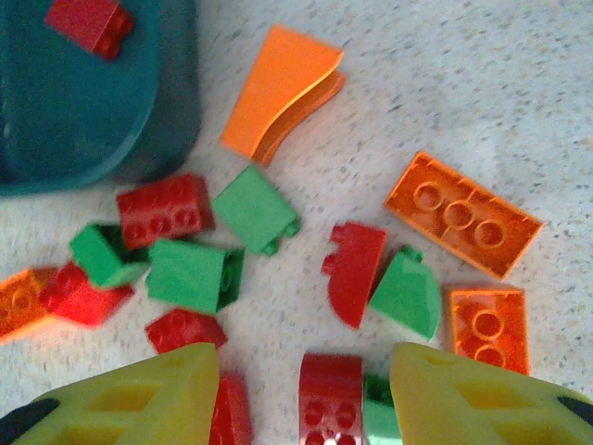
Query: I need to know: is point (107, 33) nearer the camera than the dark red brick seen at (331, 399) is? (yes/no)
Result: no
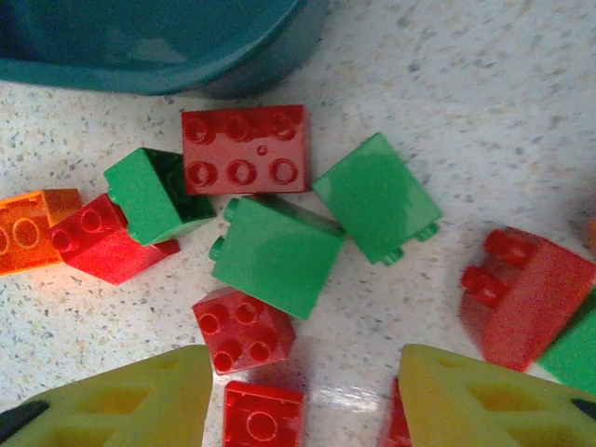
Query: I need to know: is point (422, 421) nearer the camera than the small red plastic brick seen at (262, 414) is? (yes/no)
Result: yes
